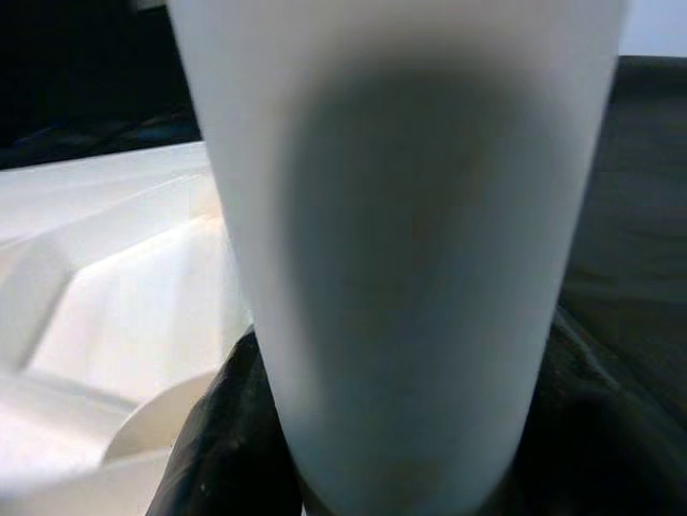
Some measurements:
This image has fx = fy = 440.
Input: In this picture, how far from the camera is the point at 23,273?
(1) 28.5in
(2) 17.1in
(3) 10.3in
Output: (3) 10.3in
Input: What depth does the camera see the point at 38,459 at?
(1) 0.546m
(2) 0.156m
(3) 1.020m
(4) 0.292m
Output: (2) 0.156m
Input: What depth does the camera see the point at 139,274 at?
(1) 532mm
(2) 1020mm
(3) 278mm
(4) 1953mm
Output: (3) 278mm
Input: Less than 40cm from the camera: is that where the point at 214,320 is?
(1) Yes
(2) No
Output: (1) Yes
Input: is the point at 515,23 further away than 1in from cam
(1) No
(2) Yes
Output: (2) Yes
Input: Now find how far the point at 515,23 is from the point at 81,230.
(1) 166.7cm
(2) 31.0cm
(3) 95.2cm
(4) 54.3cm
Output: (2) 31.0cm
